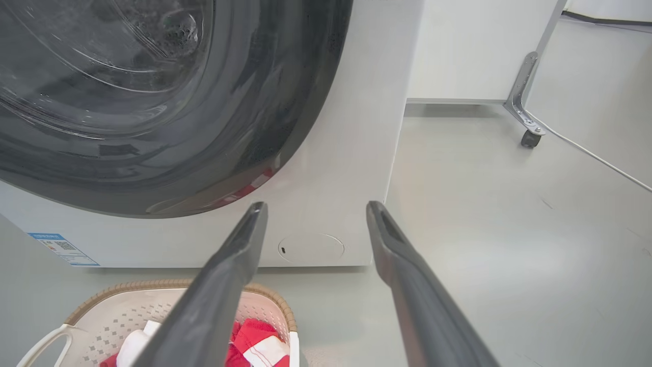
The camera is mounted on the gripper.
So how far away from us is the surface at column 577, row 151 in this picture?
around 76.9cm
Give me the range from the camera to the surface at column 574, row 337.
around 39.1cm
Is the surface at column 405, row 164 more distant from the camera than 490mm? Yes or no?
yes
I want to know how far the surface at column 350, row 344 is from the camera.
around 40.4cm
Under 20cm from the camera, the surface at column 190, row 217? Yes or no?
no
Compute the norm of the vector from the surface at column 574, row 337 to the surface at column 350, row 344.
around 36.9cm
